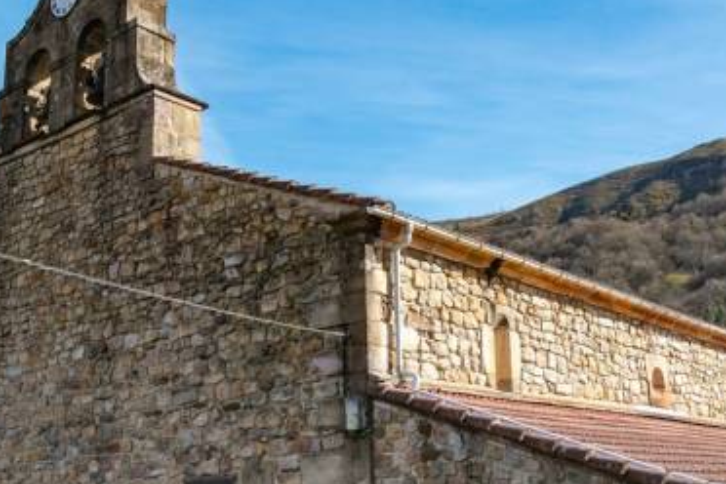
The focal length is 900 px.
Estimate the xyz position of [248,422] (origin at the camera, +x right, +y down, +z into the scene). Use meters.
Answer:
(-1.19, 1.91, 9.53)

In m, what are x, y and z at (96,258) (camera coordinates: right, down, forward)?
(-3.43, 0.23, 11.92)

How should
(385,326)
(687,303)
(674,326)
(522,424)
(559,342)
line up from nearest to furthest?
1. (522,424)
2. (385,326)
3. (559,342)
4. (674,326)
5. (687,303)

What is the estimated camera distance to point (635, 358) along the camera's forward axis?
13.2 metres

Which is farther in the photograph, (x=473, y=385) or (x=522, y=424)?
(x=473, y=385)

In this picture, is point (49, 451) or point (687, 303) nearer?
point (49, 451)

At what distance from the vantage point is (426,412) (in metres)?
8.09

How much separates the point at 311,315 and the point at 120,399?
3.19 metres

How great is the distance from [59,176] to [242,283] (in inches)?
167

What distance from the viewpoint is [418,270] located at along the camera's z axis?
960 cm

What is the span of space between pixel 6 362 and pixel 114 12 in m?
5.04

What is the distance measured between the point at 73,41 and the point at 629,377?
9330 millimetres

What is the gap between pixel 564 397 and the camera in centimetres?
1136

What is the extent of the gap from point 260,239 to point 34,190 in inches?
193

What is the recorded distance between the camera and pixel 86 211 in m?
12.2

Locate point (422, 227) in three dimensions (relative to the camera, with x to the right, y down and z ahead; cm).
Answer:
(62, -15, 932)

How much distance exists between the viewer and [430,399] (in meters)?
8.19

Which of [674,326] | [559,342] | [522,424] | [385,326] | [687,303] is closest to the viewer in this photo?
[522,424]

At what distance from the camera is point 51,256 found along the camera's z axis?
12.6 m

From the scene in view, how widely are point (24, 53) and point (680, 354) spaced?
11.4 m

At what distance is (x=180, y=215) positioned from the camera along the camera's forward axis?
35.8 ft

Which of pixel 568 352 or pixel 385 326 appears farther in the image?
pixel 568 352

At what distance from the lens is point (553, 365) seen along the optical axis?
11.3m
